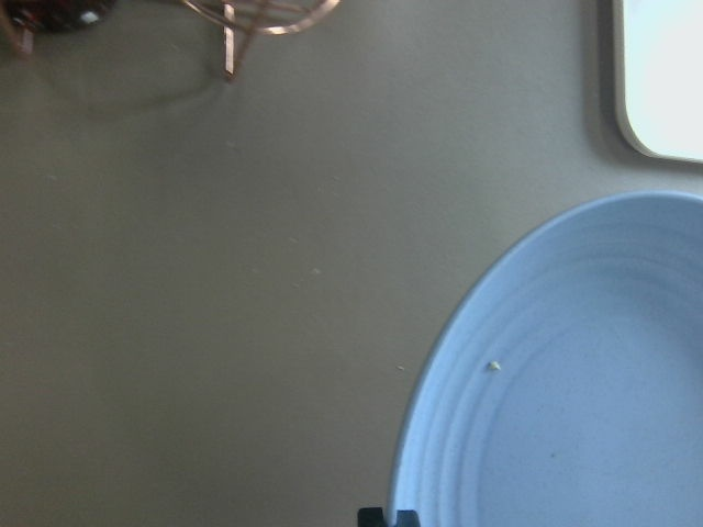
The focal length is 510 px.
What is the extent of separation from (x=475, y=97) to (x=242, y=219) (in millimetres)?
165

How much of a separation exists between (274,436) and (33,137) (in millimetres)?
180

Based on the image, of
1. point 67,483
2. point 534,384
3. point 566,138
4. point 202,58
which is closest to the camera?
point 534,384

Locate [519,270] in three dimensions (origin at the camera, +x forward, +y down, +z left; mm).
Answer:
(183, 1, -60)

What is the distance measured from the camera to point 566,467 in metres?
0.20

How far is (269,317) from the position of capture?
0.26 meters

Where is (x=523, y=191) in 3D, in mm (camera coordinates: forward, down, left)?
(326, -48, -109)

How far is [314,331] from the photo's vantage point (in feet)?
0.89

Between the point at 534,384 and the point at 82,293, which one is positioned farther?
the point at 82,293

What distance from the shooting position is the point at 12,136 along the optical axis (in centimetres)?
22.6

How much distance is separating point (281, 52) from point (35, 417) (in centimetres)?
21.5

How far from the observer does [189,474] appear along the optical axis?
0.813 feet

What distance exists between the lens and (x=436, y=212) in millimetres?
302

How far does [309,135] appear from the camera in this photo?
276 mm

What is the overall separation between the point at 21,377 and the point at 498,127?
0.29 m

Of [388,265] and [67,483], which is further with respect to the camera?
[388,265]

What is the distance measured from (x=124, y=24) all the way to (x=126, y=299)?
0.13m

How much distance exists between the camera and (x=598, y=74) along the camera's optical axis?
35.6 cm

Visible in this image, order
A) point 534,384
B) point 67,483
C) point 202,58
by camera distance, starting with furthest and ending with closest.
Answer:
point 202,58, point 67,483, point 534,384

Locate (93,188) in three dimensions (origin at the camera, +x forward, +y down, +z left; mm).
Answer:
(238, -36, 120)

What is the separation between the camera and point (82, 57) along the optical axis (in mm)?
241

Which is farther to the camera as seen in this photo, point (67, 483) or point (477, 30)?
point (477, 30)

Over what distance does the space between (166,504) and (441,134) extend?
0.25 metres
